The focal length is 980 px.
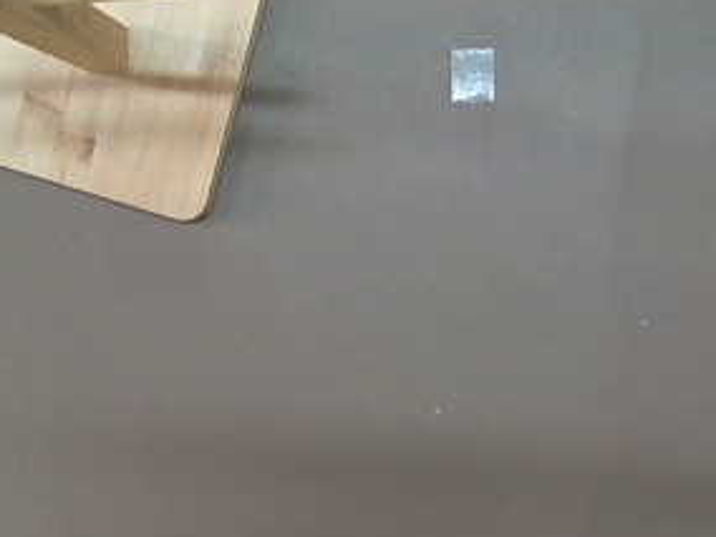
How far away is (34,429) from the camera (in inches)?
23.78

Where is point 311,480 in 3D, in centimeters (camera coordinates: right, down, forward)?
(-2.8, 12.9, 58.6)

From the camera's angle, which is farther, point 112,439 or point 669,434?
point 112,439

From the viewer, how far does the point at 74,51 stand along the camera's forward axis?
0.532 meters

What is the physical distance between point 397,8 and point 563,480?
0.290 m

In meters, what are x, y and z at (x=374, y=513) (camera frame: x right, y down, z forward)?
(0.010, 0.149, 0.582)

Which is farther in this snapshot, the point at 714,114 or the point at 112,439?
the point at 112,439

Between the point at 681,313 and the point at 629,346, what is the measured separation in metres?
0.036

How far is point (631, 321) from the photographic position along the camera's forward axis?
562 millimetres

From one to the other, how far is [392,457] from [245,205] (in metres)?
0.172

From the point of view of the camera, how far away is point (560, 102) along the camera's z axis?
56.3 centimetres

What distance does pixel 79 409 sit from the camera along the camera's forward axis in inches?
23.64

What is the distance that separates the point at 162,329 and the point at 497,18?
265mm

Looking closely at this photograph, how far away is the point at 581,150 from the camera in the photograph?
563 millimetres

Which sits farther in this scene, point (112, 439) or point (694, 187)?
point (112, 439)

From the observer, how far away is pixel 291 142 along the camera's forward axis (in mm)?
581

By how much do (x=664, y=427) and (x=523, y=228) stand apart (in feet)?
0.476

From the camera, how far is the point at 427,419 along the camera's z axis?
0.577 m

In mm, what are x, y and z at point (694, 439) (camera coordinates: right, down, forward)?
(200, 102, 560)

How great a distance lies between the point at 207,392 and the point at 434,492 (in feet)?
0.489

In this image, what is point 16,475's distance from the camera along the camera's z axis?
606 mm
